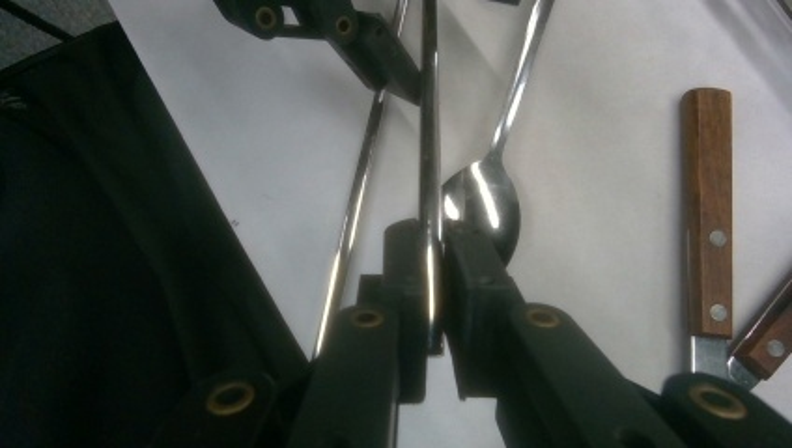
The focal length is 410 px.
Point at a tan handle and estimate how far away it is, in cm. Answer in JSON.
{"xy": [705, 101], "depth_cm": 16.0}
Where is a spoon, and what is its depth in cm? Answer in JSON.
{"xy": [479, 193], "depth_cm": 15.2}
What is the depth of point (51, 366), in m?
0.173
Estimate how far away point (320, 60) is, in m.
0.175
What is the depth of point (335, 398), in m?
0.052
